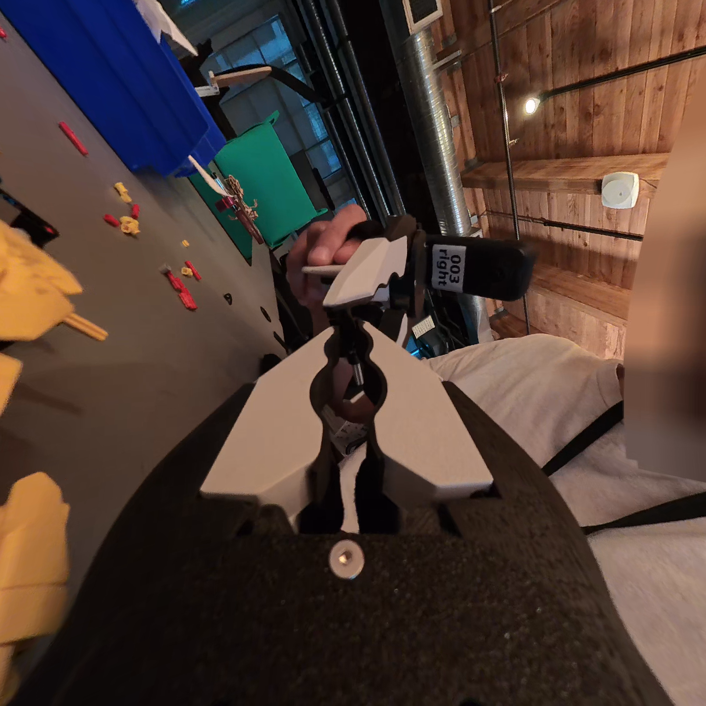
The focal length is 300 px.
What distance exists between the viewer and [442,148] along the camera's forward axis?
128.32 inches

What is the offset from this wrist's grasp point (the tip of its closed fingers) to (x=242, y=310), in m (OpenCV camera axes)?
(-0.166, -0.050, 0.292)

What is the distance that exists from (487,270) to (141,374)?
0.830ft

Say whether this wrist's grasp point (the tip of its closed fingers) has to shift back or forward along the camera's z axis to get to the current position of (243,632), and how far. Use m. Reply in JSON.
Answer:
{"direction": "back", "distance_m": 0.111}

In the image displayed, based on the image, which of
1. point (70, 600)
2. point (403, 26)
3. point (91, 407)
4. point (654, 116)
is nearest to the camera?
point (70, 600)

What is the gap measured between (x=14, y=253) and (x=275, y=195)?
4.384 ft

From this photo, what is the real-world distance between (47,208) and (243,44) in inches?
278.75

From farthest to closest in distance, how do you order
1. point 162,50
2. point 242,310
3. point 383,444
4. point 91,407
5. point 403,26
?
point 403,26, point 242,310, point 162,50, point 91,407, point 383,444

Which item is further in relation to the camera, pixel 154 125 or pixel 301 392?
pixel 154 125

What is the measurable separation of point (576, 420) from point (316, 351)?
33.9cm

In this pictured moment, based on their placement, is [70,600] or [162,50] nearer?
[70,600]

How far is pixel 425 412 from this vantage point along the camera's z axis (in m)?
0.084

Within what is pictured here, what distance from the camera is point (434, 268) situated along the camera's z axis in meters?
0.262

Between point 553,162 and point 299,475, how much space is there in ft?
13.237

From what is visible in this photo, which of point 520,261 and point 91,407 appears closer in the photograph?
point 91,407

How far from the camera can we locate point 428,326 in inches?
167.45

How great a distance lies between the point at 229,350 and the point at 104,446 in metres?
0.196

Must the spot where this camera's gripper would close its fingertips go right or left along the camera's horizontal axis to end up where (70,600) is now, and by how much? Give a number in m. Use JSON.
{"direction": "left", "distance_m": 0.093}

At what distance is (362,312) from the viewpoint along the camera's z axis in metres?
0.230

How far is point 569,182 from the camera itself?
2.594m

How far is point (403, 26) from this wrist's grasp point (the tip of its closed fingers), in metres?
3.864

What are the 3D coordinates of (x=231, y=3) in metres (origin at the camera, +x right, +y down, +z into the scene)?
(-1.850, -5.310, 4.495)

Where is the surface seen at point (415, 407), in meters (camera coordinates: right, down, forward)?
(0.018, 0.016, 0.086)

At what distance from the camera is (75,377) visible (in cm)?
14.1

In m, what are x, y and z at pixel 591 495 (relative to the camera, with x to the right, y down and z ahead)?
(0.216, 0.129, 0.268)

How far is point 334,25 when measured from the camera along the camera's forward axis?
4232 millimetres

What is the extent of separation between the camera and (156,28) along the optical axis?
0.904ft
